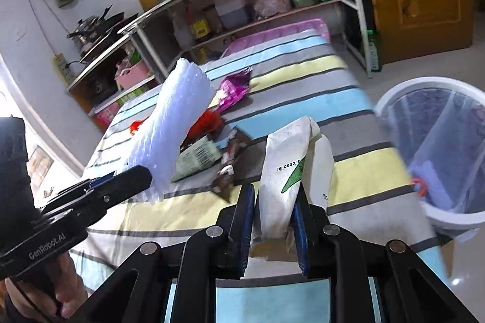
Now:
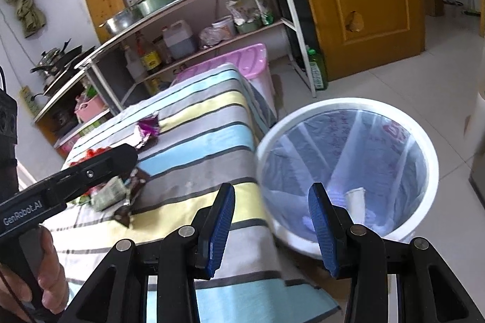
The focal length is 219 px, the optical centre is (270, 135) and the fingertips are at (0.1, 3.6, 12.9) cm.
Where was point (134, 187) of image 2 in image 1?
[236, 151]
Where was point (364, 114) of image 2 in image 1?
[456, 95]
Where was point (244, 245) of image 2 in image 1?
[407, 213]
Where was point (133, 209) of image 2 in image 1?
[235, 179]
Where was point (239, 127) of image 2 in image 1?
[358, 90]
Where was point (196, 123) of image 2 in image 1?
[301, 84]
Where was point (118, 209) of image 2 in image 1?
[217, 178]
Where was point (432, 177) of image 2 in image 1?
out of view
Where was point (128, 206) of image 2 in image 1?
[230, 175]
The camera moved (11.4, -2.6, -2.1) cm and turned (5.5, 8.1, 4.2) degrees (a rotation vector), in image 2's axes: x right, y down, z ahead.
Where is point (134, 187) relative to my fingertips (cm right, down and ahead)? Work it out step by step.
In image 1: (236, 151)
Lens distortion: too large to triangulate
Estimated depth: about 24.3 cm
Right of the camera: about -17.9 cm
Down from the camera: about 6.9 cm
From the fingertips = (right, down, depth) - fingertips = (-17.9, 6.9, 24.3) - (0.1, 3.6, 12.9) = (-18.0, 3.3, 11.4) cm
Would closing now pinch that exact spot? no
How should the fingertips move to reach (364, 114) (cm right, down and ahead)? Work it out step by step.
In image 1: (456, 95)
Lens distortion: too large to triangulate
Estimated depth: about 32.2 cm
Right of the camera: about 14.9 cm
Down from the camera: about -3.4 cm
From the fingertips = (right, down, depth) - fingertips = (14.9, -3.4, 32.2) - (0.1, 3.6, 12.9) = (14.8, -7.0, 19.3) cm
Would closing now pinch that exact spot? no
